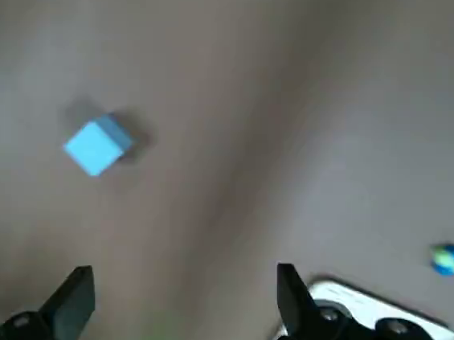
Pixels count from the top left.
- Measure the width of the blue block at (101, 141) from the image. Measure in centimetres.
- Something like 8.1 centimetres.
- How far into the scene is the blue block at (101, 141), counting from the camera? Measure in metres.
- The camera is 0.432 metres from the blue block at (101, 141).
